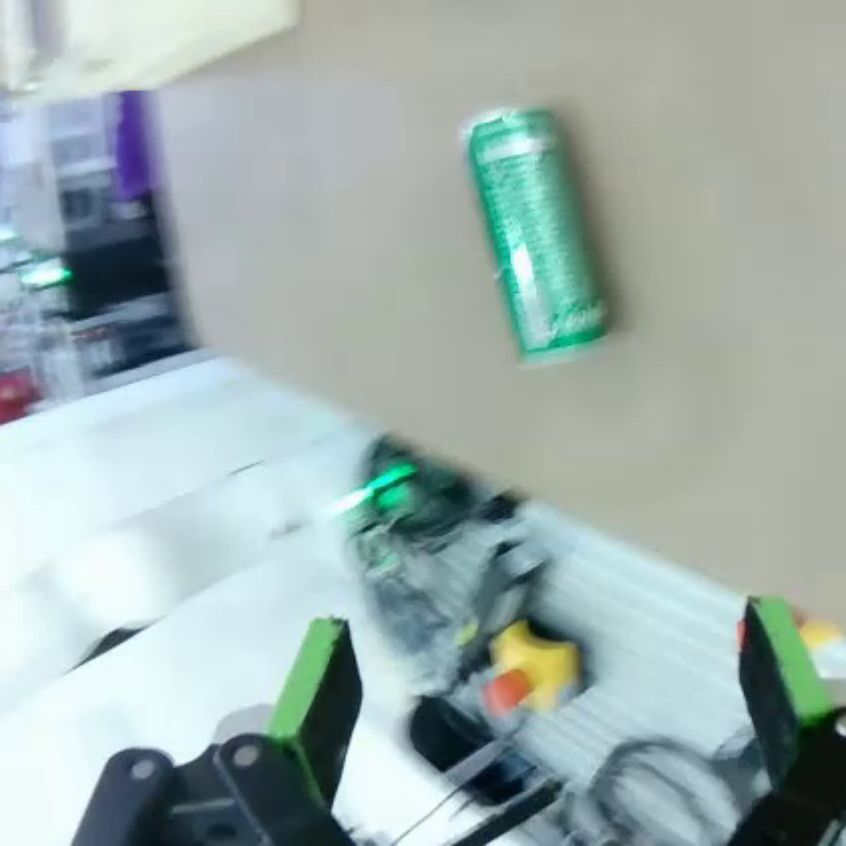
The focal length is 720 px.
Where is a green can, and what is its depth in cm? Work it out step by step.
Position in the image: (515, 143)
Edge pixels: (505, 109), (569, 355)
Apparent size = √((569 − 505)² + (355 − 109)²) = 254 px
Real size ≈ 13.2 cm
Distance from the camera = focal length × real size ÷ apparent size = 720 × 13.2 ÷ 254 = 37.4 cm
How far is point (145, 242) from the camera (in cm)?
294.2
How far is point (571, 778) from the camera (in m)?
0.81
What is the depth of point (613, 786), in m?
0.74
